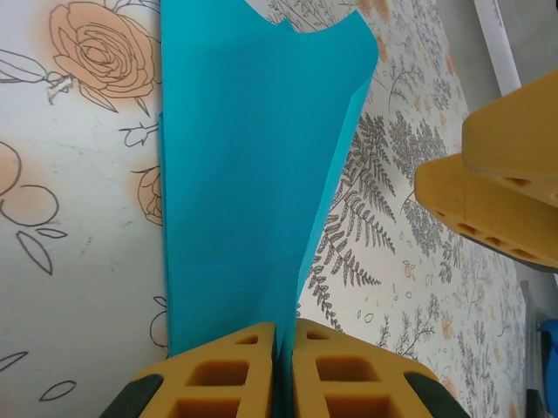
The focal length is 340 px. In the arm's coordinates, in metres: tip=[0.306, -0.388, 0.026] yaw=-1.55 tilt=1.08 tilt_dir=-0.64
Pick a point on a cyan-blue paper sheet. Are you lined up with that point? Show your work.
Cyan-blue paper sheet: at (264, 97)
Spot straight below the gripper: (243, 336)
Offset right in the picture ≈ -0.003 m
Offset up in the picture ≈ 0.077 m
Picture right, in the arm's axes = (cos(yaw), sin(yaw)) = (cos(-1.55), sin(-1.55)) = (0.021, -1.000)
Picture up, in the arm's axes = (-sin(yaw), cos(yaw)) = (1.000, 0.021)
Move = offset right × picture right + offset up × picture up = -0.003 × (0.021, -1.000) + 0.077 × (1.000, 0.021) = (0.077, 0.005) m
Target = tip + move = (0.306, -0.388) + (0.077, 0.005) = (0.383, -0.383) m
Length of the move = √(0.077² + 0.005²) = 0.077 m
Lined up (within 0.02 m)? 0.077 ≥ 0.02, so no
